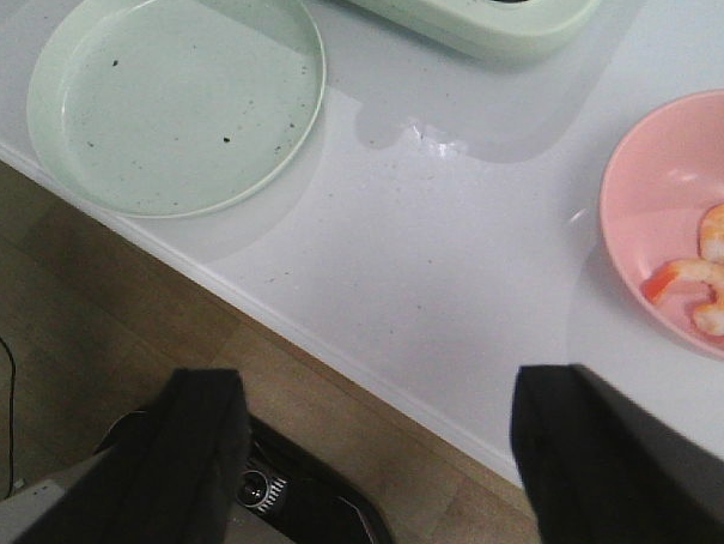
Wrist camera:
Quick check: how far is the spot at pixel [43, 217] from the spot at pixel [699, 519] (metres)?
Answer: 1.452m
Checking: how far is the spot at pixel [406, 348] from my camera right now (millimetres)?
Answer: 321mm
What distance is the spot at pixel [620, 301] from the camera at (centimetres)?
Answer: 32.1cm
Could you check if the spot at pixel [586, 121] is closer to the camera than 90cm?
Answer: Yes
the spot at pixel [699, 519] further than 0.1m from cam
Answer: No
